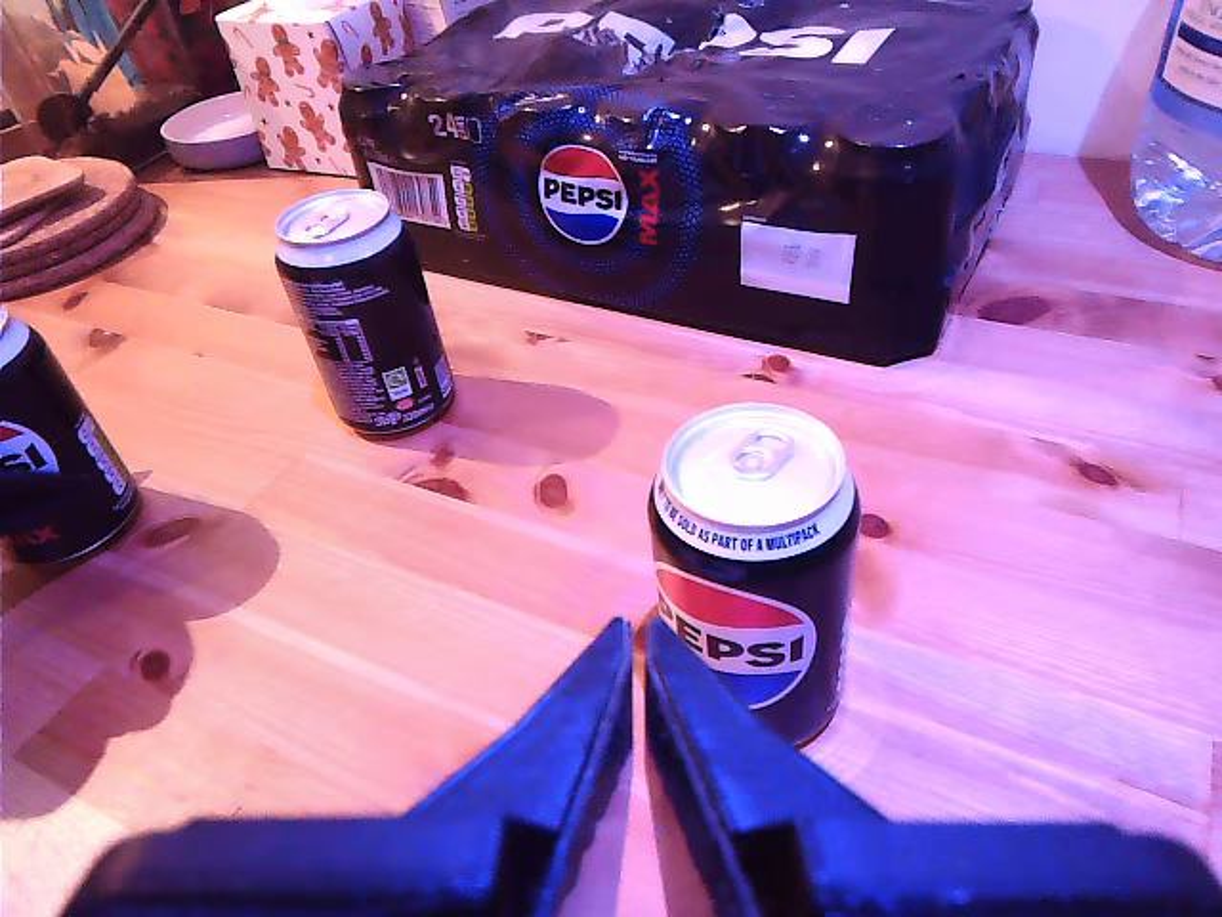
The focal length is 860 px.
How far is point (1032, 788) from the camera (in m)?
0.291
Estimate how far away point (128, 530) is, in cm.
43.3
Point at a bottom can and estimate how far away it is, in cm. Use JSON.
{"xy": [753, 501], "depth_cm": 24.5}
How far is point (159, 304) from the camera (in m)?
0.606
